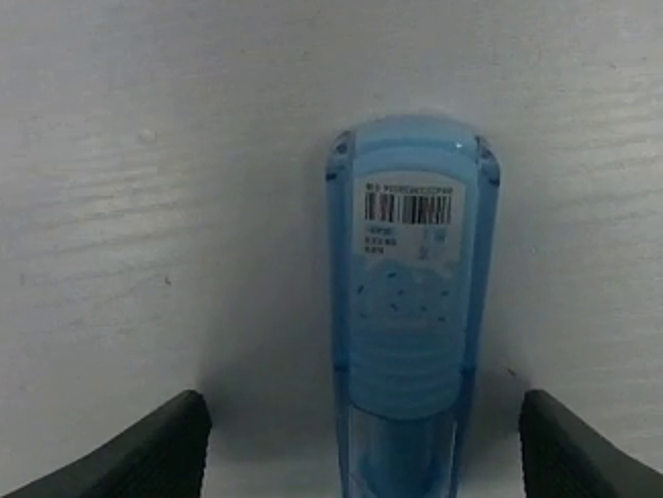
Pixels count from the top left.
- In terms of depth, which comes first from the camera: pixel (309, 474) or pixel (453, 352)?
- Pixel (453, 352).
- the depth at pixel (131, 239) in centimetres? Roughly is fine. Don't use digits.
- Fourteen centimetres.
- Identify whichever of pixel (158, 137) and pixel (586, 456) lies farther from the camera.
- Pixel (158, 137).
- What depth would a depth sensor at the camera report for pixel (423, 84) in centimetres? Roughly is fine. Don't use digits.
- Thirteen centimetres.
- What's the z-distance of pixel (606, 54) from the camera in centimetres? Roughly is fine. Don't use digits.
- Twelve centimetres.
